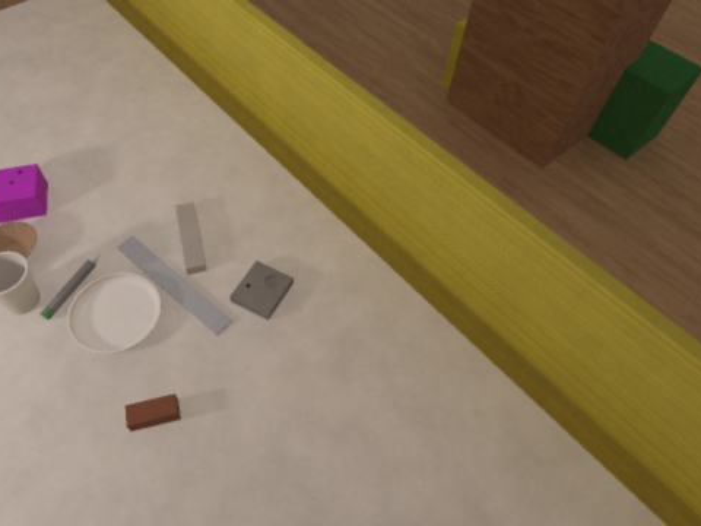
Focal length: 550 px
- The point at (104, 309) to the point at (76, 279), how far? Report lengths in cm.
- About 6.8 centimetres
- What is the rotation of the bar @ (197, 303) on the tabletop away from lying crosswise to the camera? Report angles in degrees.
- About 39°
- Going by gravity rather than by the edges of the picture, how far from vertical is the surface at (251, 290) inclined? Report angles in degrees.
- About 88°
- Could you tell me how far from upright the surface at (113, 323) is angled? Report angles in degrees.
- About 90°
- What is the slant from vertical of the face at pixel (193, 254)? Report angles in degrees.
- About 89°
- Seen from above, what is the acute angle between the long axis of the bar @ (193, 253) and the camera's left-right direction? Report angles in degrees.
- About 73°
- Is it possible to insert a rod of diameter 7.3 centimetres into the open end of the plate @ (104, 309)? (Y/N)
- Y
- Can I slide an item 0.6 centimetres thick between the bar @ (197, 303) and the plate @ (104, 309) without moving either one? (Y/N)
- Y
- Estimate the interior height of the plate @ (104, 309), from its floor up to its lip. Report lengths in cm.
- About 1.2 centimetres
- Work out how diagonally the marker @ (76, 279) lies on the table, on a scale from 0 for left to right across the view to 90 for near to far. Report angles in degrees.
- About 66°
